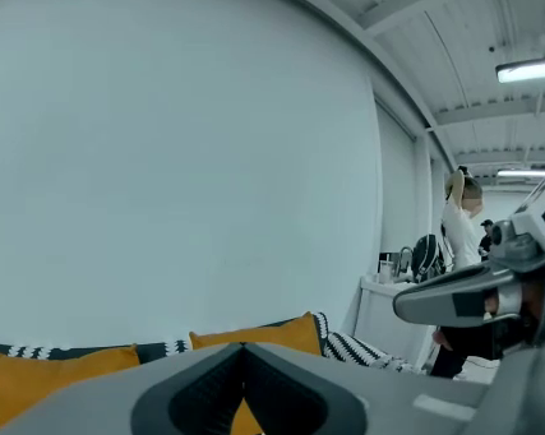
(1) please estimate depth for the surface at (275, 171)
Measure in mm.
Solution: About 884 millimetres
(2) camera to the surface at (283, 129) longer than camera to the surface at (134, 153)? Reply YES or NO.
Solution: YES
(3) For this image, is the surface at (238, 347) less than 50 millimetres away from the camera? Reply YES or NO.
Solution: NO
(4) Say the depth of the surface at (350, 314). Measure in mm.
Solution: About 1172 millimetres
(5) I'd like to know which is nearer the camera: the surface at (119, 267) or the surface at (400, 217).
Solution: The surface at (119, 267)
